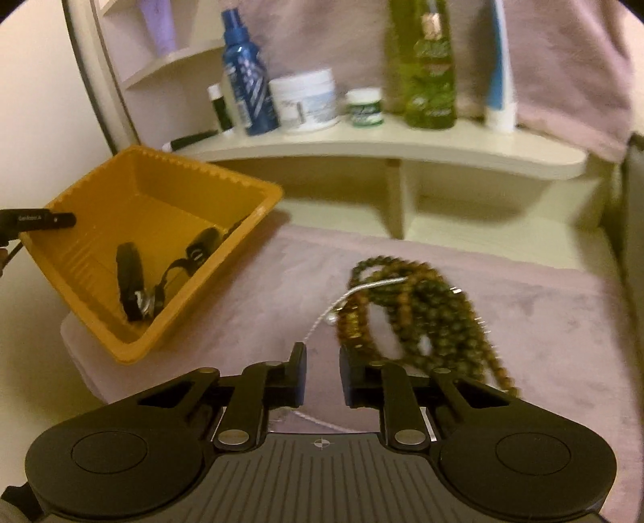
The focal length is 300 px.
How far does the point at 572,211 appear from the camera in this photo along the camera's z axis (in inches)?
10.33

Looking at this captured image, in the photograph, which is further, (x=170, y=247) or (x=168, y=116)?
(x=168, y=116)

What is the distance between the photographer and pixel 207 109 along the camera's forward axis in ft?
1.304

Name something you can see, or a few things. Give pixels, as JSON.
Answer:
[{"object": "thin silver chain", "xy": [381, 283]}]

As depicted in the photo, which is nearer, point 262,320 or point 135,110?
point 262,320

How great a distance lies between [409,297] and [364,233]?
129mm

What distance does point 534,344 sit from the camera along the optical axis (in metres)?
0.184

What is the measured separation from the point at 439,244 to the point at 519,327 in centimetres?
12.5

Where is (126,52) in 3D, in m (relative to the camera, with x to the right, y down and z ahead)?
(-0.278, -0.323, 0.279)

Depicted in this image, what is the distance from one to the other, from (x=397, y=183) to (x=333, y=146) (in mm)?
68

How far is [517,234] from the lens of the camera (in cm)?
28.1

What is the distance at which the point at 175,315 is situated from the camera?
221 millimetres

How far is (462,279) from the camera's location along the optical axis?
24.7 cm

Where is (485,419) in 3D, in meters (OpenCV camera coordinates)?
(0.038, 0.033, 0.057)

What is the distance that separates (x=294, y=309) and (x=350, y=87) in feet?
0.814

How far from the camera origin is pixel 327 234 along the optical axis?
33.4 centimetres

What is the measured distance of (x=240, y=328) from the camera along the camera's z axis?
10.24 inches
